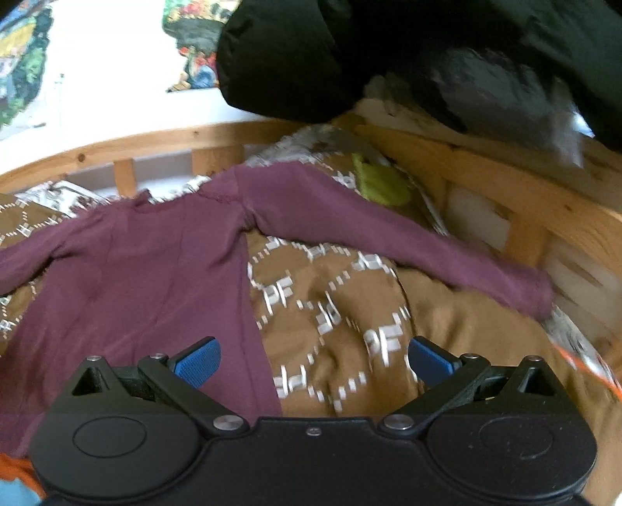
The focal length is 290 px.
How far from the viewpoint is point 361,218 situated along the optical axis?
1.120 feet

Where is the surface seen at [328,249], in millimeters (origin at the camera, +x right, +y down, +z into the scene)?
(15, -23, 330)

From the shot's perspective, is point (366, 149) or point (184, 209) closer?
point (184, 209)

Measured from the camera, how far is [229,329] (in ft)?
0.886

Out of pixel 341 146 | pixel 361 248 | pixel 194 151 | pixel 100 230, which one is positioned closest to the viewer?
pixel 361 248

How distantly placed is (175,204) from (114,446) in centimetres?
45.1

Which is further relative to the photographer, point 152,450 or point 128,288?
point 128,288

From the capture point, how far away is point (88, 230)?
38.5cm

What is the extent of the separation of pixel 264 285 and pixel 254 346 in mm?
88

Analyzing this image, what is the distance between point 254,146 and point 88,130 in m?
0.439

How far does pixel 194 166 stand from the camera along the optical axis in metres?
0.582

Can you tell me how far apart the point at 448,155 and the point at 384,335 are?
312mm

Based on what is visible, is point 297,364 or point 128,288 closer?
point 297,364

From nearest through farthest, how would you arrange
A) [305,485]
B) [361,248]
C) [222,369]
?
[305,485], [222,369], [361,248]

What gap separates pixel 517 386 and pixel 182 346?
27.3cm

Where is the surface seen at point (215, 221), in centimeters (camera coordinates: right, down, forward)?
(-14.1, -6.8, 39.5)

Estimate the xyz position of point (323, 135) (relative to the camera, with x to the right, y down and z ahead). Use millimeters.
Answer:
(15, -248, 499)

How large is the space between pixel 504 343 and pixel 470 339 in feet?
0.090

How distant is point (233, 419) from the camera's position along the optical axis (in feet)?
0.185

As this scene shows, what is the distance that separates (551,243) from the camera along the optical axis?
0.814ft

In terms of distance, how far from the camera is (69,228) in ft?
1.260

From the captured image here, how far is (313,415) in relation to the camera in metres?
0.204

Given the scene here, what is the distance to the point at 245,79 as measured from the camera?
1.104 feet
